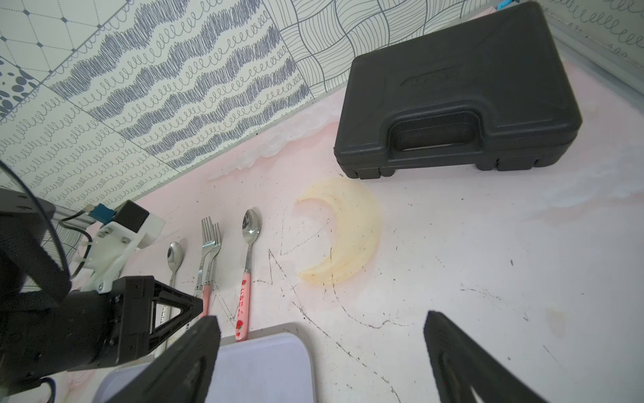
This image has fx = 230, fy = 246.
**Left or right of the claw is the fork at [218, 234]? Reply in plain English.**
Going by the photo, left.

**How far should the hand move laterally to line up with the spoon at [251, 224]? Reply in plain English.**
114mm left or so.

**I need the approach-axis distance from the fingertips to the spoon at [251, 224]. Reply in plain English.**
I'd say 252mm.

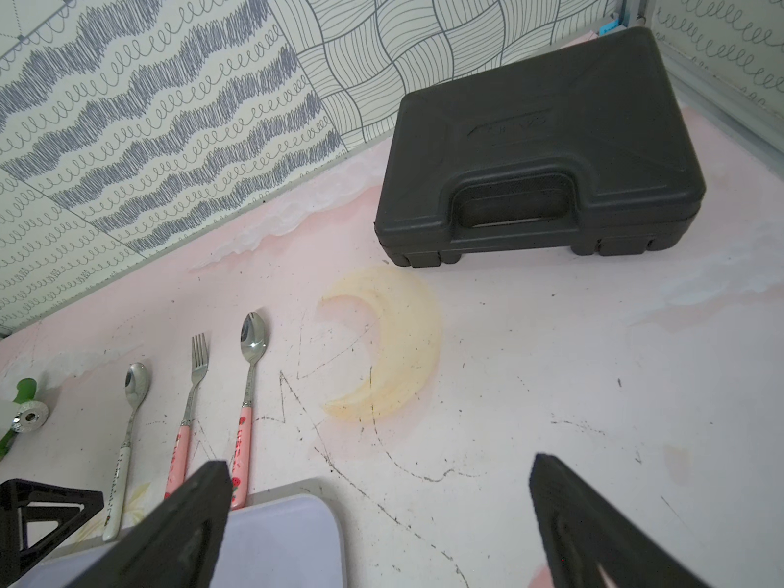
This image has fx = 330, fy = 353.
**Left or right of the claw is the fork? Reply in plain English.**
Going by the photo, left.

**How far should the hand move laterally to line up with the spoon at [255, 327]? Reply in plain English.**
139mm left or so.

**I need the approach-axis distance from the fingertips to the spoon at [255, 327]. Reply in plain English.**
I'd say 251mm.

